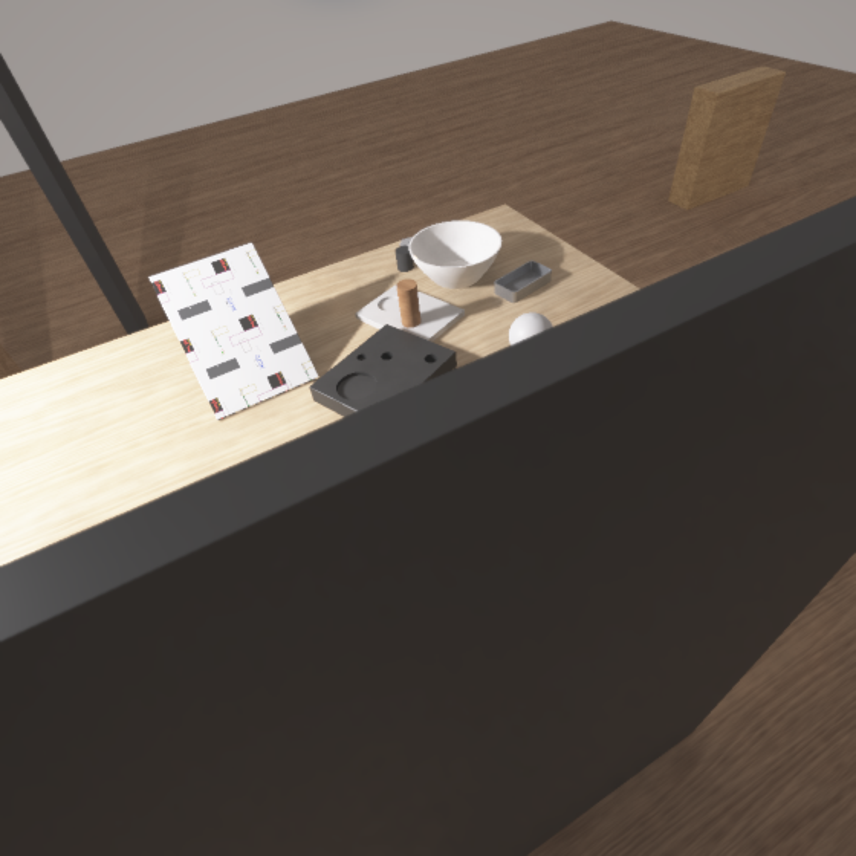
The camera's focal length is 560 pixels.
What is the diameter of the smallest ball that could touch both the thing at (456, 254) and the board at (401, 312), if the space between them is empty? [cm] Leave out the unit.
2.6
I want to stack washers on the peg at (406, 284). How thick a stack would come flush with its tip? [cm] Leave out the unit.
6.0
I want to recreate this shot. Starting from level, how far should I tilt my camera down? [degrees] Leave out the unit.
46
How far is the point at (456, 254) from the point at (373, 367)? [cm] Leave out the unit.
30.1
